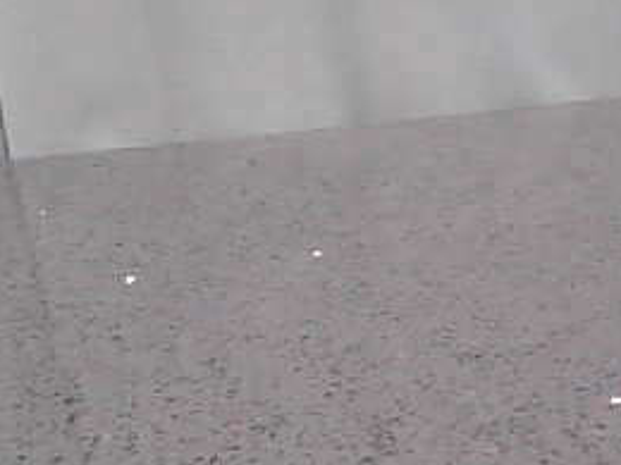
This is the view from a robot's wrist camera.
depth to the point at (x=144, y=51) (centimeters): 61.6
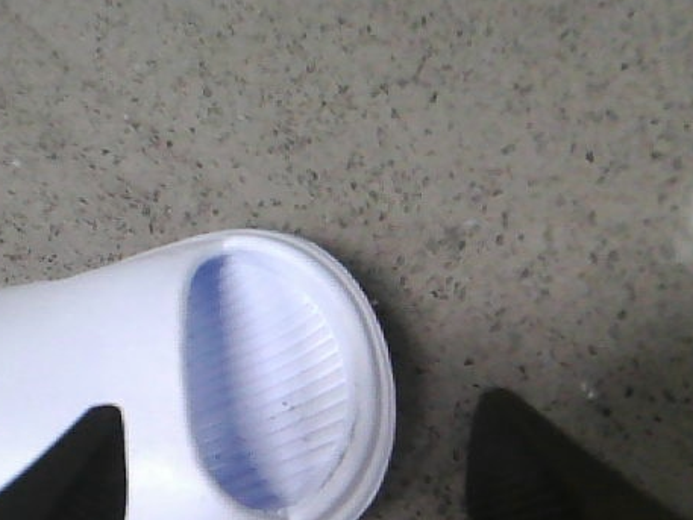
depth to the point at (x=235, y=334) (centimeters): 21.7
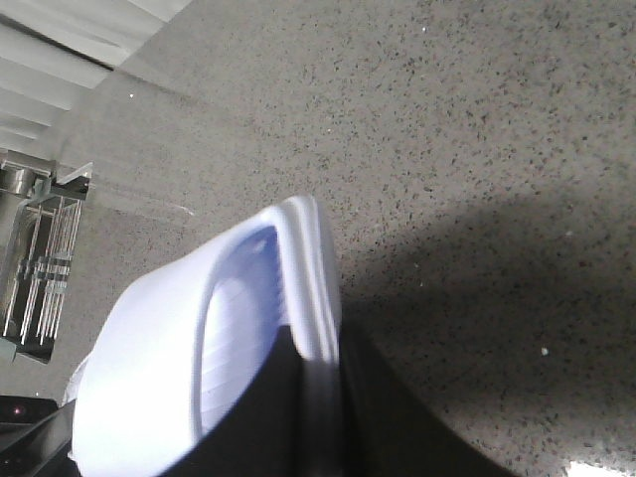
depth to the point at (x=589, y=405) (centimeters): 20.6
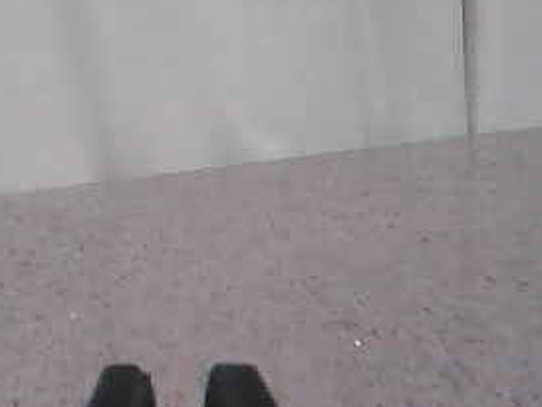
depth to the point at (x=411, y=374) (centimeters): 40.8
